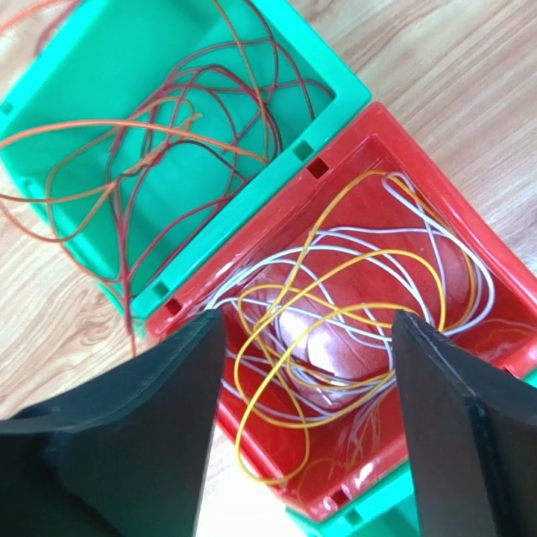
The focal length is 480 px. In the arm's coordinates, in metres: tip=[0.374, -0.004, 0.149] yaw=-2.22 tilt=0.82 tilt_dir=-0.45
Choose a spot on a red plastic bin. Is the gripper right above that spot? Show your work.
Red plastic bin: pixel (529, 327)
Spot straight below the gripper: (357, 278)
Gap right in the image ≈ 0.079 m
Gap up in the image ≈ -0.013 m
Image right, in the arm's axes = (cos(yaw), sin(yaw)) = (cos(-2.22), sin(-2.22)) = (-0.605, -0.797)
Image up, in the arm's axes = (-sin(yaw), cos(yaw)) = (0.797, -0.605)
Move = gap right × image right + gap up × image up = 0.079 × (-0.605, -0.797) + (-0.013) × (0.797, -0.605) = (-0.058, -0.055) m
New position = tip + move = (0.374, -0.004) + (-0.058, -0.055) = (0.316, -0.059) m
Distance to move = √((-0.058)² + (-0.055)²) = 0.080 m
Lined up (within 0.02 m)? 0.080 ≥ 0.02, so no
